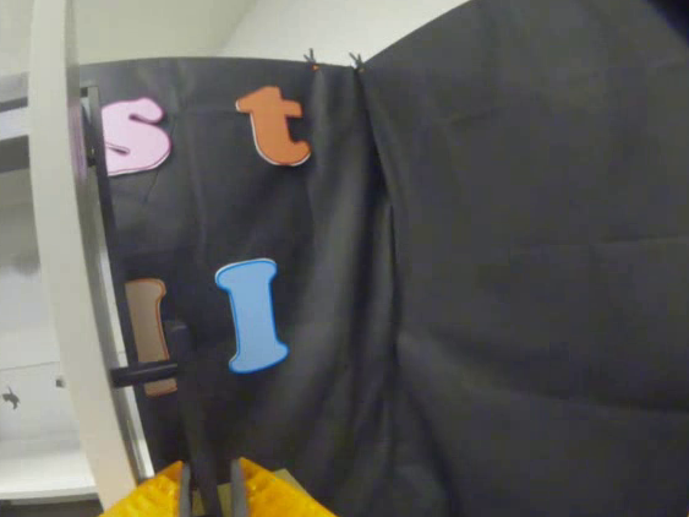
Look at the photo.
> Which one is closer to the lens, the surface at [192, 196] or the white shelf at pixel [20, 472], in this image?
The white shelf at pixel [20, 472]
> From this vantage point, how far off is the surface at [536, 244]?
13.1 inches
> Say how far the white shelf at pixel [20, 472] is from the surface at [277, 181].
14.3 inches
> How far into the scene is the surface at [431, 232], counting from the camera?
16.5 inches
> Could you estimate how far the surface at [258, 348] is from the camera?
14.5 inches
> Compute the norm of the vector from the surface at [295, 239] to the surface at [192, 196].
4.4 inches
> Not the pixel distance, the real one: how far is the surface at [536, 244] from the surface at [258, 348]?
11.2 inches
